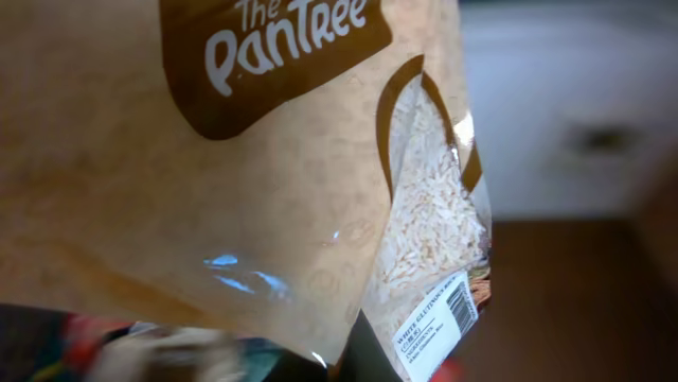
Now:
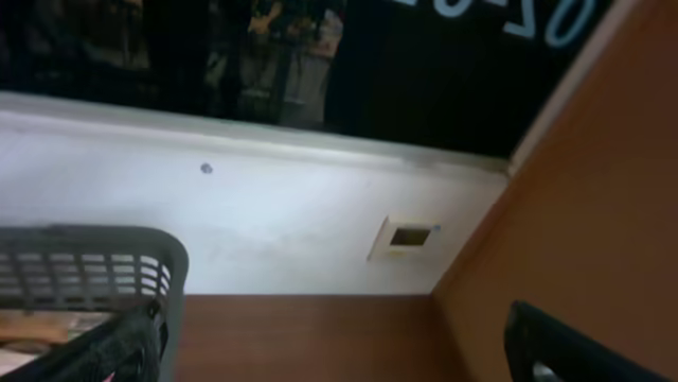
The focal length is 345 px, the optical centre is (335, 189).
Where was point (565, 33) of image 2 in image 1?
out of view
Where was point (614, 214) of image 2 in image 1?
out of view
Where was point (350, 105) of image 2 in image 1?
out of view
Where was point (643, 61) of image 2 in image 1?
out of view
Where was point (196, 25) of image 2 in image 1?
out of view
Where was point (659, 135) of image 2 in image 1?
out of view
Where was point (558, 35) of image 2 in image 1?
out of view
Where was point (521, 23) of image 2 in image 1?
out of view
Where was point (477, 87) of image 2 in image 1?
out of view
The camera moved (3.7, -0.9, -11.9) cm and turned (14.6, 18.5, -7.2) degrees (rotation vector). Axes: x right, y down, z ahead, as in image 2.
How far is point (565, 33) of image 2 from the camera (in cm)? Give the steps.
Same point in image 1: out of view, so can't triangulate
Depth: about 57.5 cm
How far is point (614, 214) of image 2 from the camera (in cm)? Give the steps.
Same point in image 1: out of view, so can't triangulate
Depth: about 50.8 cm
